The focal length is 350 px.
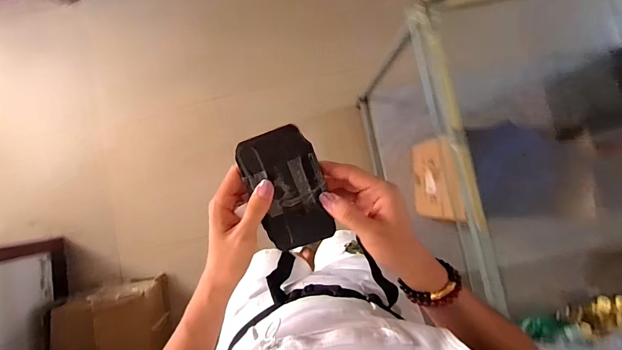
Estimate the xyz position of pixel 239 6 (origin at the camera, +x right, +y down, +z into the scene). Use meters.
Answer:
(-0.426, -1.000, 1.986)

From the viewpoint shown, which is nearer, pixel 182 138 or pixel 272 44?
pixel 182 138

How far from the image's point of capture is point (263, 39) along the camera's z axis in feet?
6.885

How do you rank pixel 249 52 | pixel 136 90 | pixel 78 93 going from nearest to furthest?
pixel 78 93 < pixel 136 90 < pixel 249 52

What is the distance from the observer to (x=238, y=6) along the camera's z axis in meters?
1.979

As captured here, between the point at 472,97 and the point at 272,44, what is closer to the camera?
the point at 472,97

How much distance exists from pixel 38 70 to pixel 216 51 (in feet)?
2.958

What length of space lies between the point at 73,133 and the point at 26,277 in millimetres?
720

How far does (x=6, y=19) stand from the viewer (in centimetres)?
143.1

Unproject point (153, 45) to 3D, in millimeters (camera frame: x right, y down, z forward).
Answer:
(-849, -697, 1772)

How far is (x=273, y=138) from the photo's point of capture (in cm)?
33.7

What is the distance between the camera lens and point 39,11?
56.86 inches

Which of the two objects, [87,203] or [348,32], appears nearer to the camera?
[87,203]

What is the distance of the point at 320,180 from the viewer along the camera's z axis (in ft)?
1.136

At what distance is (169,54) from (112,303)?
1.288 m

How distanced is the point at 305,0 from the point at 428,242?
5.126 ft

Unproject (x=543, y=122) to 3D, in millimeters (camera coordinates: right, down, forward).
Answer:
(1079, -250, 1702)

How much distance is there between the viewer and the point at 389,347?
0.312 metres

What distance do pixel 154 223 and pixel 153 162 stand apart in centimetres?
30.0

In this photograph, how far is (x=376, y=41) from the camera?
2123 mm

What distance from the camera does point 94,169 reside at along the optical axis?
1702mm

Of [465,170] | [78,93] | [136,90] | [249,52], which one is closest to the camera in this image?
[465,170]

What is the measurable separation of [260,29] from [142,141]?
998mm
